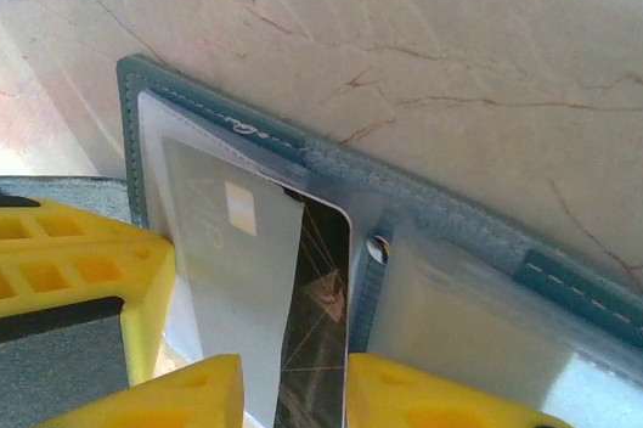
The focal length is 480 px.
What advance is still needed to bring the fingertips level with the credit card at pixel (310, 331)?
~0.5 in

